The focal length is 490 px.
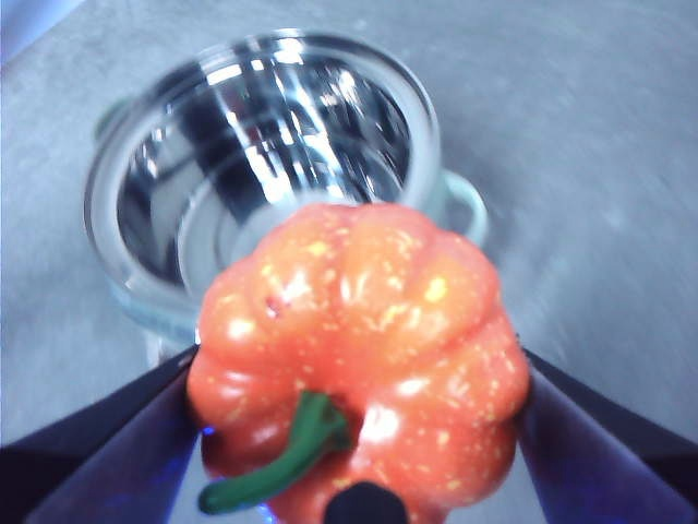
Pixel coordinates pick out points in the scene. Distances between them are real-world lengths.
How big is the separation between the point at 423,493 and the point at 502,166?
1.388 feet

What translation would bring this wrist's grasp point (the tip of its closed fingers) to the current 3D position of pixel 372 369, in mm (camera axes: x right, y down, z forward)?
(3, -6, -44)

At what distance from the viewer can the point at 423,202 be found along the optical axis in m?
0.29

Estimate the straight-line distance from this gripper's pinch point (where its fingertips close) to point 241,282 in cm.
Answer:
4.8

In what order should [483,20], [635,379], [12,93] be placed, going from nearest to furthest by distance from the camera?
1. [635,379]
2. [483,20]
3. [12,93]

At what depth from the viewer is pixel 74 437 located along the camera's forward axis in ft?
0.23

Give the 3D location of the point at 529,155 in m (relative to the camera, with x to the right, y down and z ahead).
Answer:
(0.161, -0.098, 0.463)

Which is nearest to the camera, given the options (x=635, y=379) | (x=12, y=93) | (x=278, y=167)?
(x=635, y=379)

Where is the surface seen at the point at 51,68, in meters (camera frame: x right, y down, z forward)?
(-0.408, -0.257, 0.657)

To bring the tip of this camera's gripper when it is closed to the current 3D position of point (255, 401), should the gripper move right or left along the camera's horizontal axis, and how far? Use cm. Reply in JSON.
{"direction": "left", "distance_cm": 1.9}

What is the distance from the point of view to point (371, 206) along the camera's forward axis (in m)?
0.11

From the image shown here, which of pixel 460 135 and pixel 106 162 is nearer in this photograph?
pixel 106 162

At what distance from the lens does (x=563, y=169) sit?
0.45m

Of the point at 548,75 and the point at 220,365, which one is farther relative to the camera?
the point at 548,75

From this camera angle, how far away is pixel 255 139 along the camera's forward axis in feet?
1.40

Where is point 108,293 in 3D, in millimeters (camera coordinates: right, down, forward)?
(-229, 30, 454)

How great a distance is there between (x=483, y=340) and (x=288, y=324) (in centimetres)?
3.6

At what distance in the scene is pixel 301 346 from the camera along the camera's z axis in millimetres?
89

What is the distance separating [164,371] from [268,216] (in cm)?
34.9

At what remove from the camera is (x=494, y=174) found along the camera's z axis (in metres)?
0.46

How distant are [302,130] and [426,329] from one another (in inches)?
14.16

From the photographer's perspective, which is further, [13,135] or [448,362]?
[13,135]

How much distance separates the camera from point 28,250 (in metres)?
0.49

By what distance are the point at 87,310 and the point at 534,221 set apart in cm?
40.5

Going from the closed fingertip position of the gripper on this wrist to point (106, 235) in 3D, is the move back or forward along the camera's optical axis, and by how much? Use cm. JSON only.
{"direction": "forward", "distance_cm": 18.7}

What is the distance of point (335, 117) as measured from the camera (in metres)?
0.40

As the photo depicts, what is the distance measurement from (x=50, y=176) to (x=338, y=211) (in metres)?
0.56
